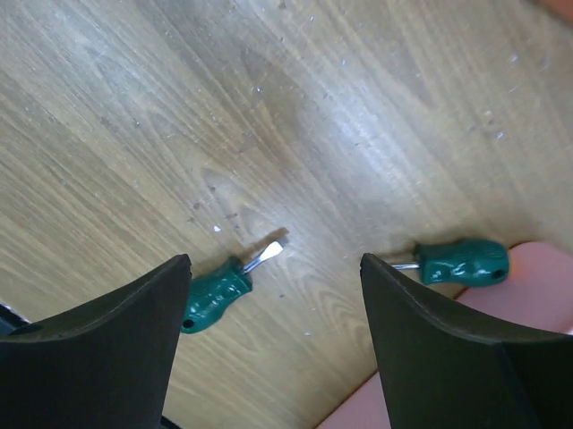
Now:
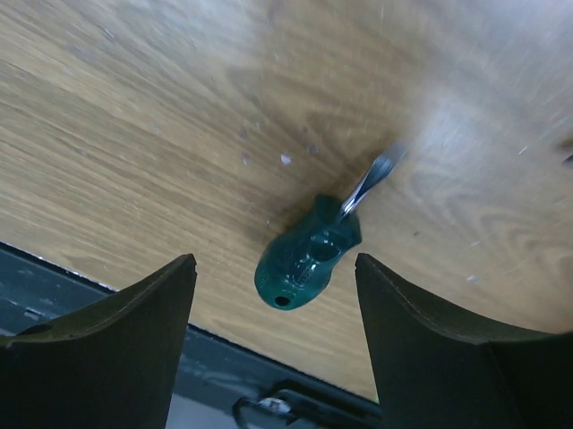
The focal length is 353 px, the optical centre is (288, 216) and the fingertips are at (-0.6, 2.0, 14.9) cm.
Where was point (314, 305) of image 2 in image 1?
[196, 343]
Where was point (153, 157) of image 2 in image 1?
[122, 202]
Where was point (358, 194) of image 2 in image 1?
[256, 262]
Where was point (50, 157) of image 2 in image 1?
[28, 177]
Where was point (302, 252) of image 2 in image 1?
[212, 288]
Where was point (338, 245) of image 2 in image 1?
[239, 288]
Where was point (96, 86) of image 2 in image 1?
[107, 146]
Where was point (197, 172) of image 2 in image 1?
[151, 220]
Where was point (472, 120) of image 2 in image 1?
[324, 234]
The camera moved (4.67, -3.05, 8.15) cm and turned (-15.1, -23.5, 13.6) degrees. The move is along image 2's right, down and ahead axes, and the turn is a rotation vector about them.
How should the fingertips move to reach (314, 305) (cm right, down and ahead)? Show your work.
Same point in image 1: (196, 343)
Lens distortion: small
With the camera's turn undone = (196, 343) rotated by (15.1, 23.5, -13.6) degrees = (363, 244)
Shift in y = 244 − 305 = -61 px
Pixels from centre = 244 − 216 = 28 px
Depth = (focal length × move down − pixels from centre × move ahead) ÷ shift = (353 × (-3.05) − 28 × 8.15) ÷ (-61) = (-1076.65 − 228.2) ÷ (-61) = -1304.85 ÷ (-61) = 21.4 cm
Right of the camera = (x − centre x) × depth ÷ focal length = (314 − 288) × 21.4 ÷ 353 = 1.6 cm
Down from the camera = (y − centre y) × depth ÷ focal length = (305 − 216) × 21.4 ÷ 353 = 5.4 cm
From the fingertips = (right, down, depth) − fingertips = (1.6, 5.4, 21.4) − (-0.6, 2.0, 14.9) = (2.2, 3.4, 6.5) cm
Between the fingers? no
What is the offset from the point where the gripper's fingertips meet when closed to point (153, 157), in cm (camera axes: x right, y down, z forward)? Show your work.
Same point in image 1: (122, 202)
Lens distortion: small
With the camera's turn undone = (122, 202) rotated by (15.1, 23.5, -13.6) degrees = (265, 132)
Shift in x = 265 − 153 = 112 px
Pixels from centre = 265 − 288 = -23 px
Depth = (focal length × move right − pixels from centre × move ahead) ÷ shift = (353 × 4.67 − (-23) × 8.15) ÷ 112 = (1648.51 − (-187.45)) ÷ 112 = 1835.96 ÷ 112 = 16.4 cm
Right of the camera = (x − centre x) × depth ÷ focal length = (153 − 288) × 16.4 ÷ 353 = -6.3 cm
Down from the camera = (y − centre y) × depth ÷ focal length = (157 − 216) × 16.4 ÷ 353 = -2.7 cm
From the fingertips = (right, down, depth) − fingertips = (-6.3, -2.7, 16.4) − (-0.6, 2.0, 14.9) = (-5.7, -4.7, 1.5) cm
Between the fingers? no
